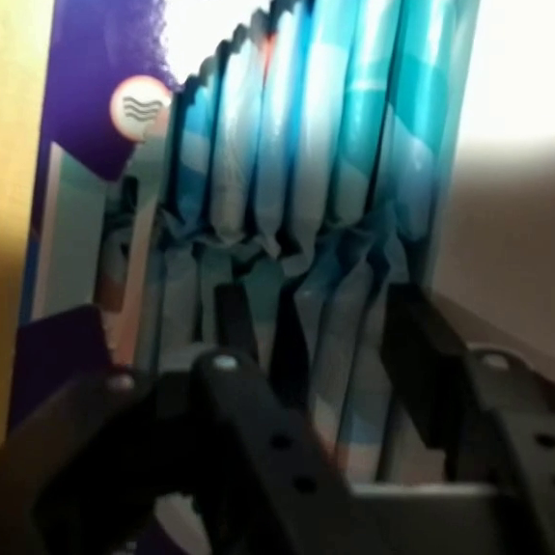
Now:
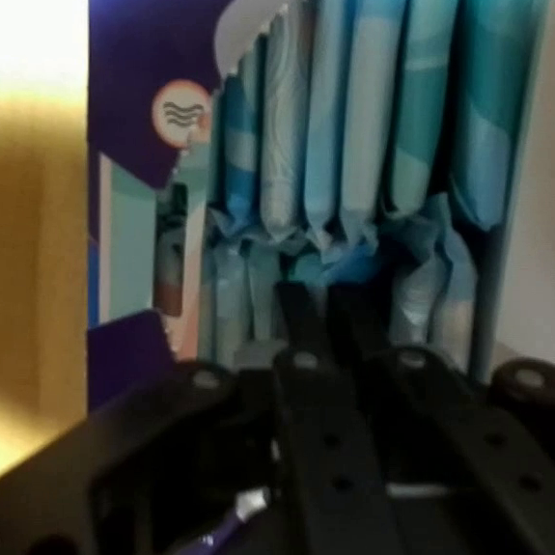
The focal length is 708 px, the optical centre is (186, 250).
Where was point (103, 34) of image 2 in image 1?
[67, 43]
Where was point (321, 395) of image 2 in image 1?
on the gripper
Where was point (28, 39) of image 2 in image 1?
out of view
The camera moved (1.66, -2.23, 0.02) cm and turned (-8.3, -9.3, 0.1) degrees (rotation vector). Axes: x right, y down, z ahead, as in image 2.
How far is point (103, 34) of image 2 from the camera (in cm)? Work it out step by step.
In image 1: (67, 43)
Lens distortion: small
Without the rotation = (67, 43) rotated by (8.3, 9.3, -0.1) degrees = (179, -70)
Shift in y = -70 - 34 = -104 px
Pixels from centre = -70 - 250 = -320 px
Depth = (focal length * move down - pixels from centre * move ahead) / shift = (708 * (-2.23) - (-320) * 0.02) / (-104) = (-1578.84 - (-6.4)) / (-104) = -1572.44 / (-104) = 15.1 cm
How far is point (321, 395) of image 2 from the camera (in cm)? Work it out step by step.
In image 1: it moves with the camera, so can't triangulate
Depth: about 11.4 cm
